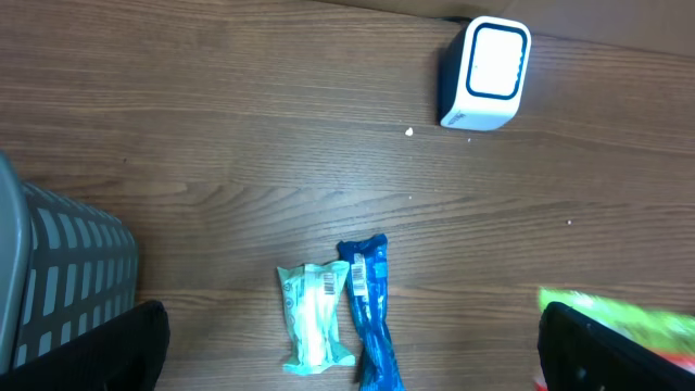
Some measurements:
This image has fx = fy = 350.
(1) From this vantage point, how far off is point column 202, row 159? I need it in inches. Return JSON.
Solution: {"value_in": 16.6}
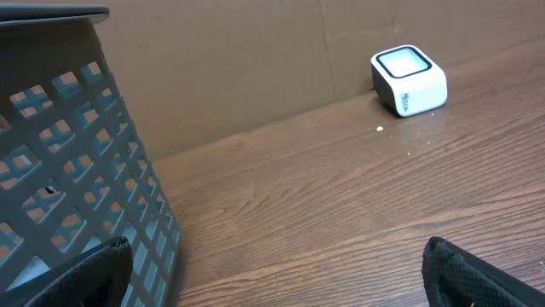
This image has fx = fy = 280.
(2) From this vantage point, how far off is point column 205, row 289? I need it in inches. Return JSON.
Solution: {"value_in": 11.7}
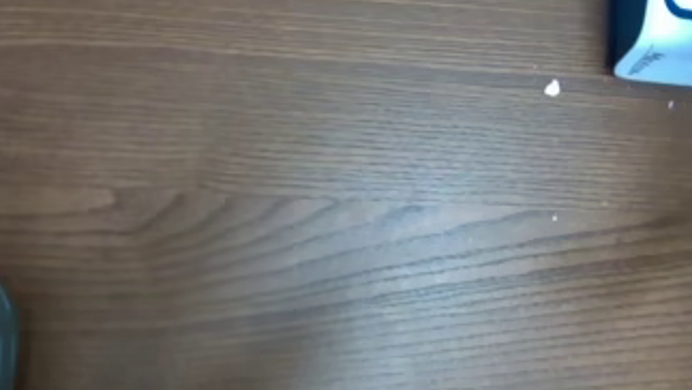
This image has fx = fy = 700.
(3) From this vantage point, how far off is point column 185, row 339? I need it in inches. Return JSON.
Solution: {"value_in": 16.9}
